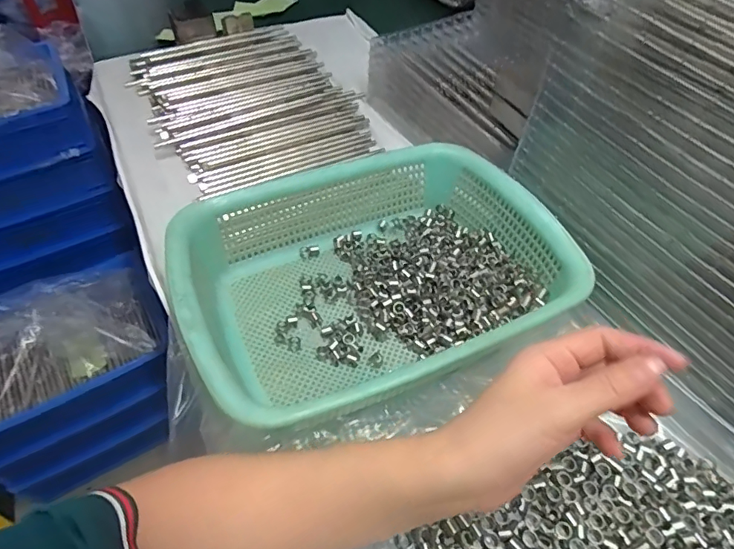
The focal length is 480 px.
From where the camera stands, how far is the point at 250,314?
0.41 metres

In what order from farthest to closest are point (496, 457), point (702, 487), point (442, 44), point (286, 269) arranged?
point (442, 44) → point (286, 269) → point (702, 487) → point (496, 457)

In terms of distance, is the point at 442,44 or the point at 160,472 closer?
the point at 160,472

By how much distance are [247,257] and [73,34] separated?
1.68 m

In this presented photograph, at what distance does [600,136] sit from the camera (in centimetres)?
34.4

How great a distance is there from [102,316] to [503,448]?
0.90 meters

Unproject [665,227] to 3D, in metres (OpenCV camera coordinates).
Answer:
(0.199, -0.032, 0.321)

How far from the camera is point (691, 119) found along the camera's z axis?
0.28 metres

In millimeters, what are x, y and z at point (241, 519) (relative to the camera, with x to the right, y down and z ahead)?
(-69, 135, 264)

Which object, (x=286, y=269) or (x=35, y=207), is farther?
(x=35, y=207)

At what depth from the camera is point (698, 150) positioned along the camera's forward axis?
287 millimetres

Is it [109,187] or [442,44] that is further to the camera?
[109,187]

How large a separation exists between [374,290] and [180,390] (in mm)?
177

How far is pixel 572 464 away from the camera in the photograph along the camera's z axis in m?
0.34

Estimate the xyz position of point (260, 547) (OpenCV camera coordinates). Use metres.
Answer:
(-0.059, 0.150, 0.263)

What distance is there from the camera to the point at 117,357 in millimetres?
891

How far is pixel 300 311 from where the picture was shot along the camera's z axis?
0.42 metres

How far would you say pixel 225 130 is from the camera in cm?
58.0

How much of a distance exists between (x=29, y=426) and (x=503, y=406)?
0.91m

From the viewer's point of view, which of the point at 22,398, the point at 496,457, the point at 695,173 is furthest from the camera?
the point at 22,398

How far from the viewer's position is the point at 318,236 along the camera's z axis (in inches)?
18.52

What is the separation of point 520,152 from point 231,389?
0.31 meters

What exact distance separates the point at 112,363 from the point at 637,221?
897 millimetres
